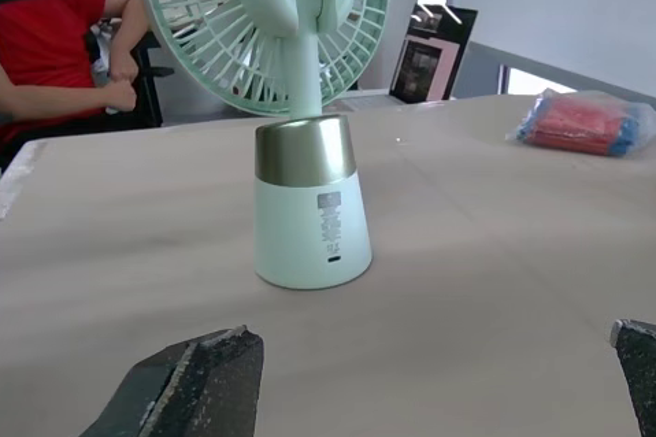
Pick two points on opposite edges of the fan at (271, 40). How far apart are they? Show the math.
Real size ~ 12.6 cm
Edge pixels: (160, 40), (380, 40)
Apparent size = 380 - 160 = 220 px
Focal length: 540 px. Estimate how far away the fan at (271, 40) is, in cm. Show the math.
Depth = focal length * real size / apparent size = 540 * 12.6 / 220 = 30.9 cm
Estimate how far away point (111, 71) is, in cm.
137.7
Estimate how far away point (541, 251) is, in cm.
38.3
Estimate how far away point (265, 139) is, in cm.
31.3
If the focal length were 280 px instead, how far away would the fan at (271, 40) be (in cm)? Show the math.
Depth = focal length * real size / apparent size = 280 * 12.6 / 220 = 16.0 cm
